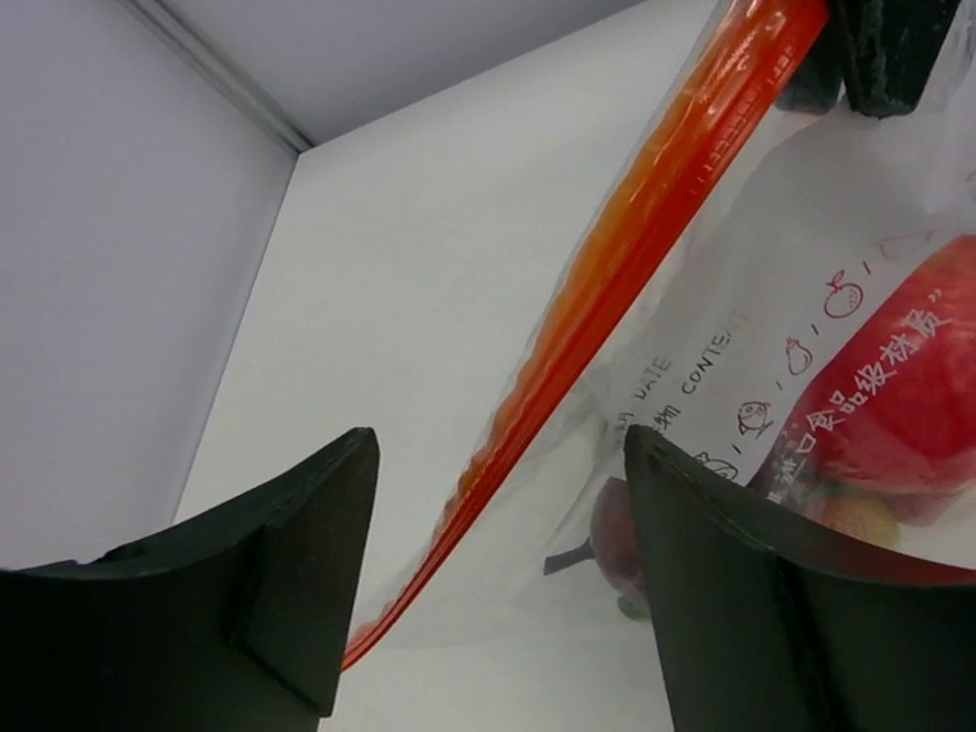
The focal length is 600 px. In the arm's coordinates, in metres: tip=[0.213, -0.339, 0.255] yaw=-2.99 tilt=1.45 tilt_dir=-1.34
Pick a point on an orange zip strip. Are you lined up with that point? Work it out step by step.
Orange zip strip: at (757, 46)
Going straight down, the gripper lands at: (737, 600)
Offset right in the picture ~ 0.079 m
Offset up in the picture ~ 0.018 m
Picture right, in the arm's axes = (cos(yaw), sin(yaw)) = (cos(-2.99), sin(-2.99)) = (-0.989, -0.151)
Picture up, in the arm's axes = (-sin(yaw), cos(yaw)) = (0.151, -0.989)
Move = offset right * picture right + offset up * picture up = 0.079 * (-0.989, -0.151) + 0.018 * (0.151, -0.989) = (-0.075, -0.030) m
New position = tip + move = (0.213, -0.339) + (-0.075, -0.030) = (0.138, -0.369) m
Distance to move = sqrt((-0.075)**2 + (-0.030)**2) = 0.081 m
Lined up (within 0.02 m)? 0.081 >= 0.02, so no
